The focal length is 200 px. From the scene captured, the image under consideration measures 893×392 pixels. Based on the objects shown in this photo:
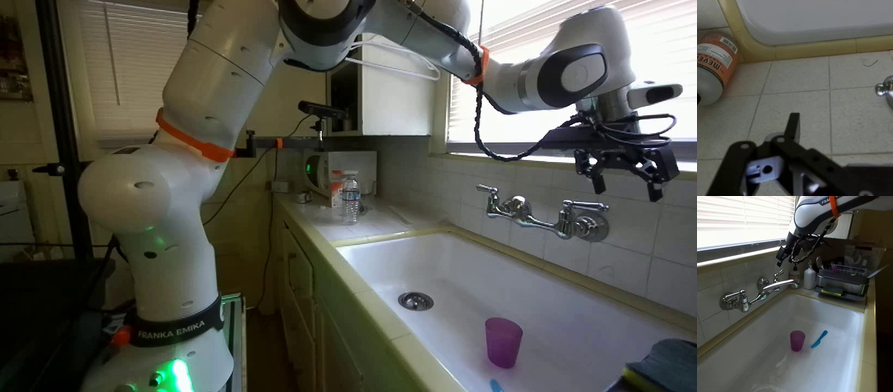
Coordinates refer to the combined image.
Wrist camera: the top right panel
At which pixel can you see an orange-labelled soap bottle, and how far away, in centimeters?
(708,62), 29.6 centimeters

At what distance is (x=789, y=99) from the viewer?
0.992 ft

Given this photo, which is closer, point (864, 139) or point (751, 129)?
point (864, 139)

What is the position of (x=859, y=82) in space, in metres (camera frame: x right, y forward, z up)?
(0.100, 0.301, 0.024)

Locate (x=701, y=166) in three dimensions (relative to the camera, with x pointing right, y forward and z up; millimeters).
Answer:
(-111, 251, -81)

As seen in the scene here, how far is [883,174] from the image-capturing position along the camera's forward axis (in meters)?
0.087

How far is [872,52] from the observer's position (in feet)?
1.147

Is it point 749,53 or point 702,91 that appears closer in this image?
point 702,91

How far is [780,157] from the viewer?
0.355 ft

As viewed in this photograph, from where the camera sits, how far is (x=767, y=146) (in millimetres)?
117

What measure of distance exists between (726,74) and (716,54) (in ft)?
0.105

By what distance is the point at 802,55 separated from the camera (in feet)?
1.243

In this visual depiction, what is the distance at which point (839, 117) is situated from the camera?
26.0 centimetres

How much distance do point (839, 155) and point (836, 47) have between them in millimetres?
212

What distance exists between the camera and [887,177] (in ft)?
0.276

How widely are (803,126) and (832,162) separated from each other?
6.90 inches

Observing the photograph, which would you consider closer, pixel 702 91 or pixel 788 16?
pixel 702 91

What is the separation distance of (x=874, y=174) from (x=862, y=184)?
0.018 m
